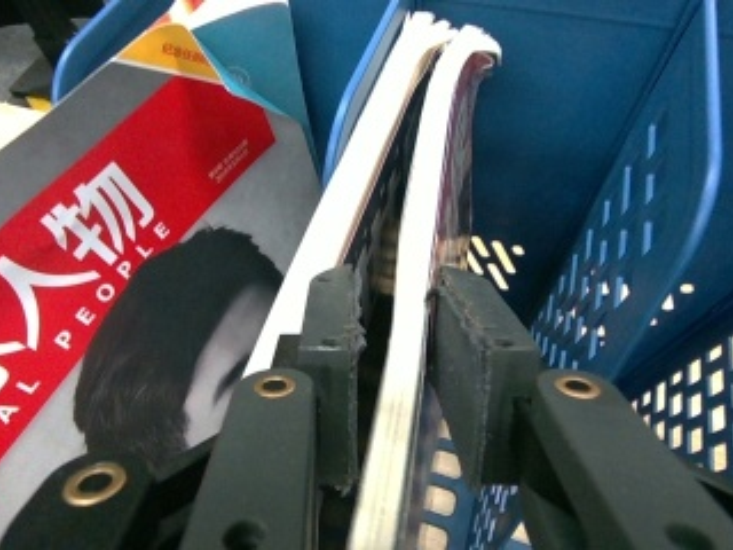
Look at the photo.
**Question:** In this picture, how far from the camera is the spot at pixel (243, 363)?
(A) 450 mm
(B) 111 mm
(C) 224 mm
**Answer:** C

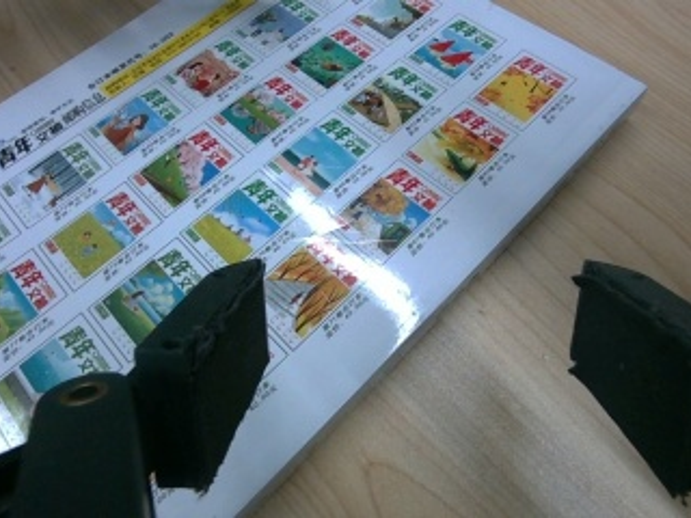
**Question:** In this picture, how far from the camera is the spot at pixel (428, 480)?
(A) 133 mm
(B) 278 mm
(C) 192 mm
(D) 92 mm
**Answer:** A

